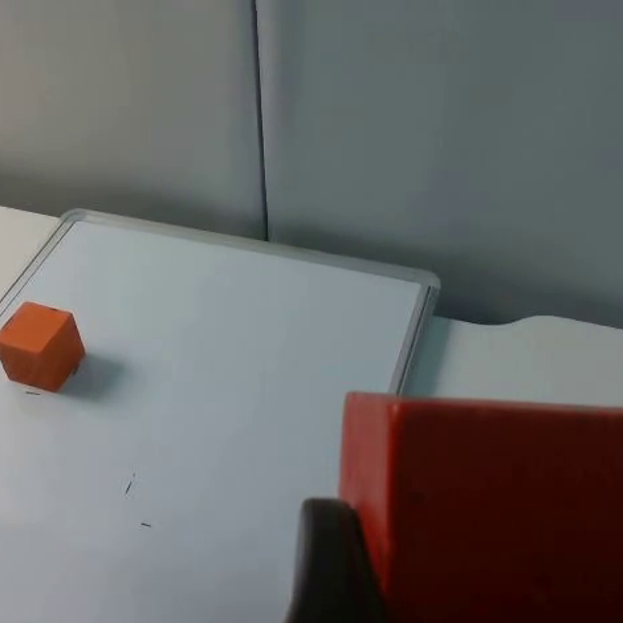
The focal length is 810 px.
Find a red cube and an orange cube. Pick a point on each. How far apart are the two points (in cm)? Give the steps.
Red cube: at (507, 509), depth ≈ 9.7 cm
Orange cube: at (39, 345), depth ≈ 66.0 cm
Gap across the image ≈ 17.8 cm
Depth gap = 66.0 - 9.7 = 56.3 cm
Straight-line distance = sqrt(gap across the image^2 + depth gap^2) = sqrt(17.8^2 + 56.3^2) = 59.0 cm
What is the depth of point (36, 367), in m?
0.670
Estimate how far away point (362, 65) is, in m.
0.657
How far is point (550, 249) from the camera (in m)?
0.707
